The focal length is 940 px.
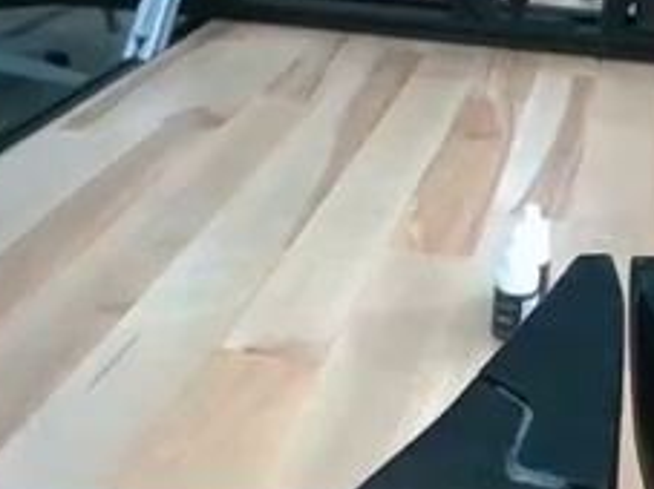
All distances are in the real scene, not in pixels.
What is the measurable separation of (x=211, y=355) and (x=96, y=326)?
2.06 inches

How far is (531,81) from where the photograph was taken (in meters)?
0.667

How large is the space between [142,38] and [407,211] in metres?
0.320

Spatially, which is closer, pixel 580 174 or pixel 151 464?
pixel 151 464

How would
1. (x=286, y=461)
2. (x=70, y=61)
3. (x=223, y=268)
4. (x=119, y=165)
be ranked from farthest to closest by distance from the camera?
(x=70, y=61) → (x=119, y=165) → (x=223, y=268) → (x=286, y=461)

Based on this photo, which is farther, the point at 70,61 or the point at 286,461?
the point at 70,61

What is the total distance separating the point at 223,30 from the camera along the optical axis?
0.777 metres

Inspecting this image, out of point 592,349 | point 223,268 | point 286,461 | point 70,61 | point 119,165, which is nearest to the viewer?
point 592,349

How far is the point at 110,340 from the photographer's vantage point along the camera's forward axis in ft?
1.339

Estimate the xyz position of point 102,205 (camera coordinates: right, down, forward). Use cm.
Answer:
(-10.9, -2.1, 51.2)

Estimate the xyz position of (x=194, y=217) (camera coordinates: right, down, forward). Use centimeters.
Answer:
(-6.2, -1.5, 49.6)

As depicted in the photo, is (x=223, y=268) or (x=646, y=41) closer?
(x=223, y=268)

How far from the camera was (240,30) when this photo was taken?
777 millimetres

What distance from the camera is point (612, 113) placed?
60.8cm

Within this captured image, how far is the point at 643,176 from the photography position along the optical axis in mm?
522

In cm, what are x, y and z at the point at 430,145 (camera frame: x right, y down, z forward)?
(6.3, -6.0, 57.0)

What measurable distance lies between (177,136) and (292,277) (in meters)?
0.178

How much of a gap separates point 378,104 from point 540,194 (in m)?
0.161

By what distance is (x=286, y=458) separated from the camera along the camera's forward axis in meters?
0.342

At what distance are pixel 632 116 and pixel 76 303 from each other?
0.365 meters

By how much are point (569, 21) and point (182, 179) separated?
0.373 meters

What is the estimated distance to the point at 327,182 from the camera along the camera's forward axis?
52.9cm

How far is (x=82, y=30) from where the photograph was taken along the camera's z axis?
2.920m
